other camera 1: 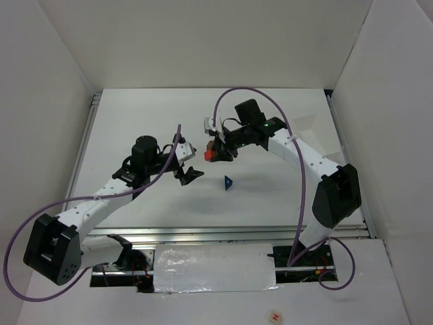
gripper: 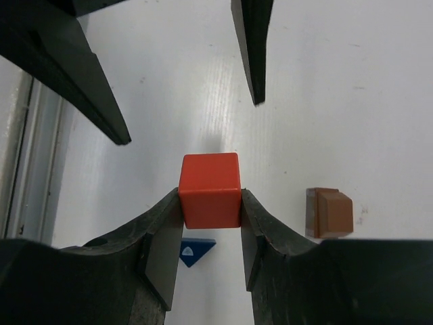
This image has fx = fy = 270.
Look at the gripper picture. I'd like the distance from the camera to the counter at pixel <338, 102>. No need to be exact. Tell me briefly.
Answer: It's about 363 mm away.
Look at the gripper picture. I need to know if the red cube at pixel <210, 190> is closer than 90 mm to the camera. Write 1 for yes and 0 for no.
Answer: 0
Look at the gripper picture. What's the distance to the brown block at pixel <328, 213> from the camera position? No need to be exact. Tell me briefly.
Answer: Looks like 286 mm.
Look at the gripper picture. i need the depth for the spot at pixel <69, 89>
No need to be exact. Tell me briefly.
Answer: Close to 126 mm.
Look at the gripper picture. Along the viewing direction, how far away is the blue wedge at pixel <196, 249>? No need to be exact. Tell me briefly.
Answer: It's about 296 mm away.
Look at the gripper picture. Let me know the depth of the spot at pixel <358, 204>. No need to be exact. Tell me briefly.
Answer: Approximately 345 mm.
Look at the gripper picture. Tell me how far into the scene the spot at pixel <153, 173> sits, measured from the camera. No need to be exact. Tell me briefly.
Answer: Its depth is about 333 mm.
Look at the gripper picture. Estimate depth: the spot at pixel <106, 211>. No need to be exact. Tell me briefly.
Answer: Close to 323 mm.
